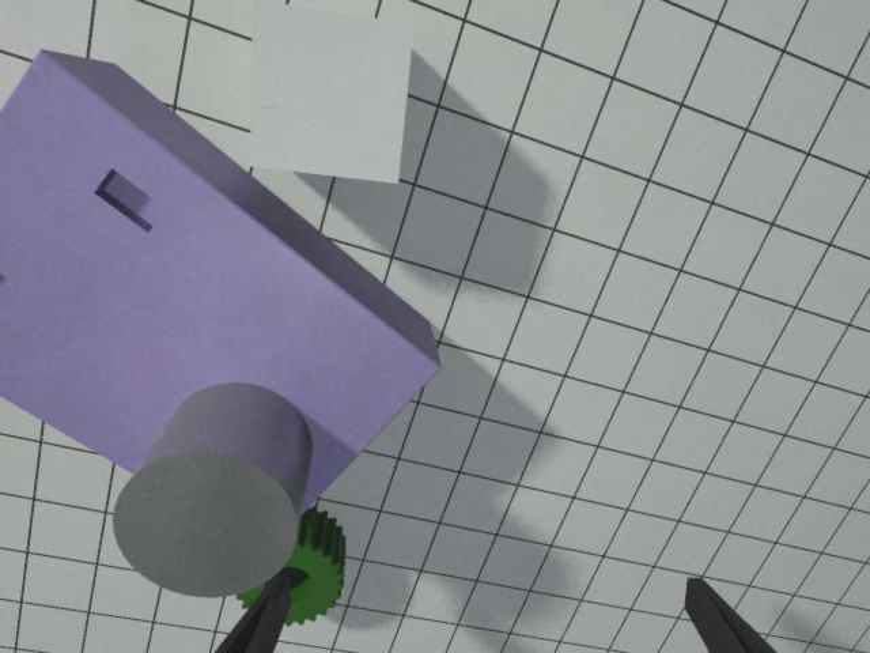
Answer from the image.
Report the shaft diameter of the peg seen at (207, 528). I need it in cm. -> 3cm.
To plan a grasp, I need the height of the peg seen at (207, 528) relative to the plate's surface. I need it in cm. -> 3cm.
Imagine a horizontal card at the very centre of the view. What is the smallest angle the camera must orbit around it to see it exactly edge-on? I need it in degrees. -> 69°.
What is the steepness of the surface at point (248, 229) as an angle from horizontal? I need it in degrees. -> 1°.
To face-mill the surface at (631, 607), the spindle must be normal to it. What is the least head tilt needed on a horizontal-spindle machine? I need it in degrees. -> 90°.
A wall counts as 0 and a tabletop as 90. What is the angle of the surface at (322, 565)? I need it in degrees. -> 90°.
